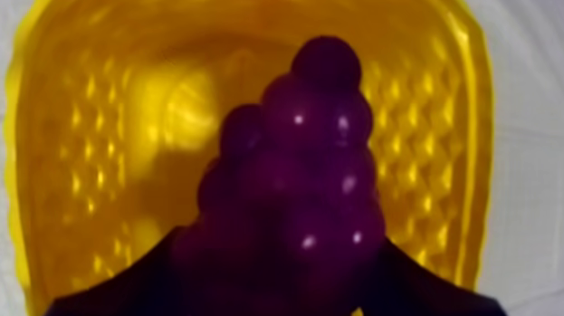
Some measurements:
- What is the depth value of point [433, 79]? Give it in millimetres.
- Its depth is about 148 millimetres.
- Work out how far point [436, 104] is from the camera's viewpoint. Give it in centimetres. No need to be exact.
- Somewhere near 15 centimetres.
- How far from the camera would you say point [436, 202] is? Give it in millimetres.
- About 154 millimetres.
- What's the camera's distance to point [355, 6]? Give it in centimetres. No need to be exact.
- The depth is 15 centimetres.
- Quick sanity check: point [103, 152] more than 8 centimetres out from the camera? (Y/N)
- Y
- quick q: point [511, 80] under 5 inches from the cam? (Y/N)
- N
